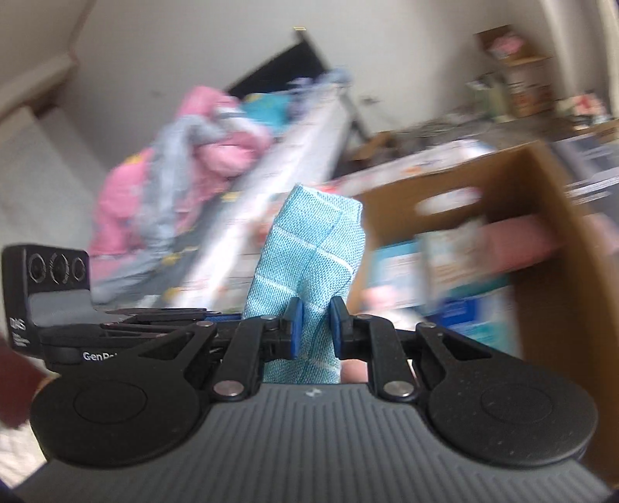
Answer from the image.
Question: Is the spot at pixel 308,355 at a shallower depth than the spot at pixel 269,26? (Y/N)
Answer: Y

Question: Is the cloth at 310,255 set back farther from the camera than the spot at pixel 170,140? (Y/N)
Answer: N

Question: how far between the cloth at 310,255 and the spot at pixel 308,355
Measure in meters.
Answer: roughly 0.05 m

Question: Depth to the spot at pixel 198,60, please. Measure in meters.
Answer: roughly 1.92 m

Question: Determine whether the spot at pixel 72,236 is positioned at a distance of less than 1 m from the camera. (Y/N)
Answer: N

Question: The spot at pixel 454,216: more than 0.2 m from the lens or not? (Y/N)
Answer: Y

